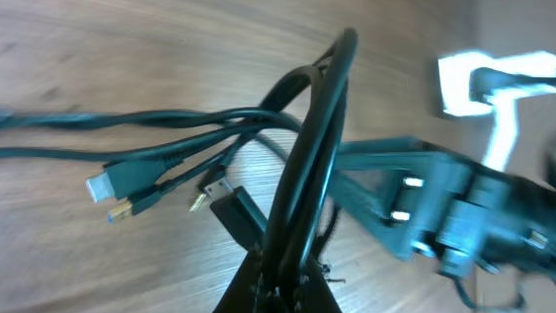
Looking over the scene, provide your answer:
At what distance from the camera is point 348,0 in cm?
39.9

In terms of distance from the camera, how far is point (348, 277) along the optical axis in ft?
1.357

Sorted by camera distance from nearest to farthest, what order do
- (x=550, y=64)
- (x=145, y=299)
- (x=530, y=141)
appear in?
(x=550, y=64), (x=145, y=299), (x=530, y=141)

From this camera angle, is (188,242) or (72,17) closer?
(72,17)

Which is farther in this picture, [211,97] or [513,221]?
[211,97]

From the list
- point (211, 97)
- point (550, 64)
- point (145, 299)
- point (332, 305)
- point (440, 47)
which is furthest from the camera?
point (440, 47)

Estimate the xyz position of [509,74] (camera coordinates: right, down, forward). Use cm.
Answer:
(12.8, -4.6, 17.4)

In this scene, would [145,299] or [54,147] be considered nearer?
[54,147]

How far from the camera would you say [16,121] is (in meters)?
0.195

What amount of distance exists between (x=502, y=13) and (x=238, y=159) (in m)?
0.704

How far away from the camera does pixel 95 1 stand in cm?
22.0

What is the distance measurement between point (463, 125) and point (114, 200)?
0.664m

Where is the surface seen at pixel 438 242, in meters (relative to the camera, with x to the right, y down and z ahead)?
(0.089, 0.047, 0.175)

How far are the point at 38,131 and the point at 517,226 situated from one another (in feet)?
0.969

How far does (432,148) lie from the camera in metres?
0.177

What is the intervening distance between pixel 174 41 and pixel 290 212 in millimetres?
222

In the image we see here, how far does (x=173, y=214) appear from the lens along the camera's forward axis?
26.1 cm

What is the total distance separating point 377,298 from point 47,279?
16.02 inches

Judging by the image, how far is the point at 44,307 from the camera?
0.207m

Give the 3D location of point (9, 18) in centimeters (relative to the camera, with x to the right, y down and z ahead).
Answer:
(-16.1, -8.3, 19.1)

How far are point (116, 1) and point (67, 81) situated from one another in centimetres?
6.8

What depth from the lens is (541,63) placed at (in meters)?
0.171

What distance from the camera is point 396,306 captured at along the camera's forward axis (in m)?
0.497
